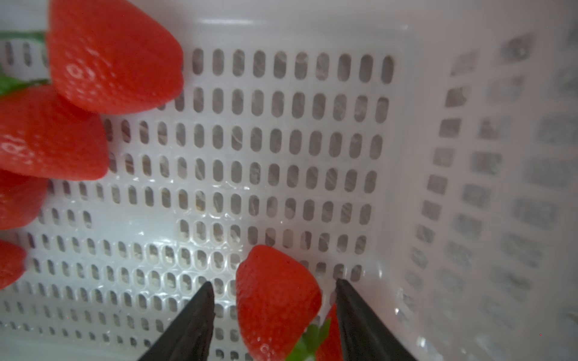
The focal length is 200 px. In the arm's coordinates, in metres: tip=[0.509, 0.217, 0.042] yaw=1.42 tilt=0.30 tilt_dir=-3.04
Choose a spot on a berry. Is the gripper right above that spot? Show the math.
Berry: at (277, 299)
Where the gripper would land: (278, 293)
Offset right in the image ≈ 0.000 m
Offset up in the image ≈ 0.011 m (measured in the arm's xy plane; from this camera angle, the point appears below the landing spot)
Image right, in the arm's axes = (cos(yaw), sin(yaw)) = (cos(1.42), sin(1.42)) = (0.150, 0.989)
Image up, in the arm's axes = (-sin(yaw), cos(yaw)) = (-0.989, 0.150)
Move = offset right * image right + offset up * image up = 0.000 * (0.150, 0.989) + 0.011 * (-0.989, 0.150) = (-0.011, 0.002) m
New position = tip + move = (0.509, 0.217) + (-0.011, 0.002) = (0.498, 0.219) m
Distance to move = sqrt((-0.011)^2 + 0.002^2) = 0.011 m
Lined up (within 0.02 m)? 0.011 < 0.02, so yes
